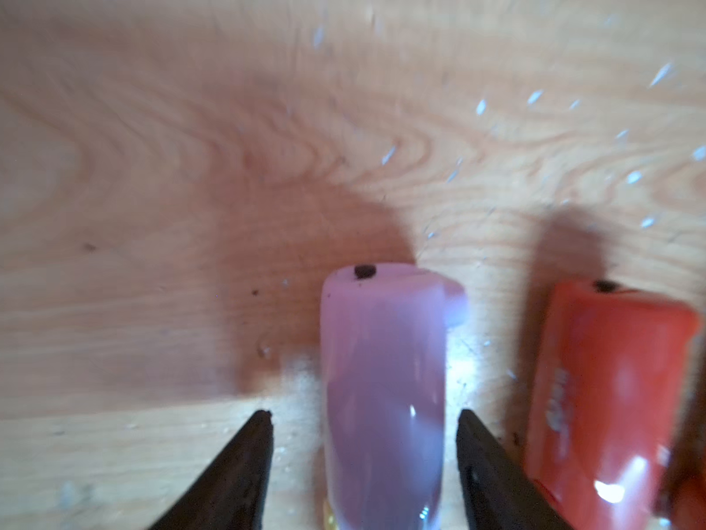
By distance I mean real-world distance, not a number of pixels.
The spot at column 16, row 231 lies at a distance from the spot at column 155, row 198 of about 4.0 cm.
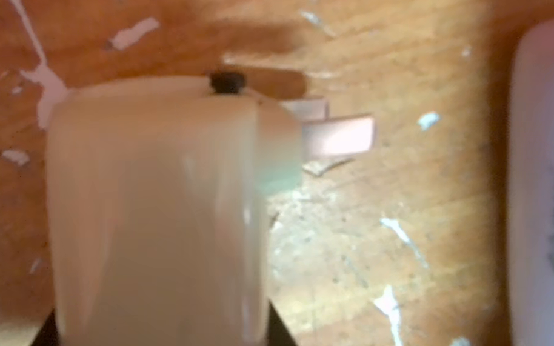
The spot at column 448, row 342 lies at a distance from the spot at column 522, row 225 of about 4.3 cm.
